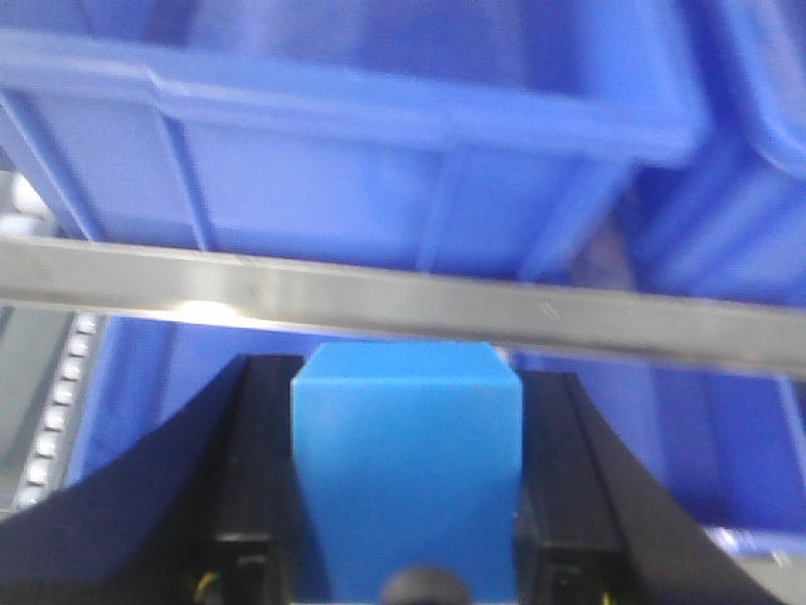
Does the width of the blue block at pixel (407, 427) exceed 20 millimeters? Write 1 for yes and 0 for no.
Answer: 1
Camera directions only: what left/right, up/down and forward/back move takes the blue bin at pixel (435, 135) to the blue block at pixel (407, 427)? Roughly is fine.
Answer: left 18 millimeters, down 85 millimeters, back 187 millimeters
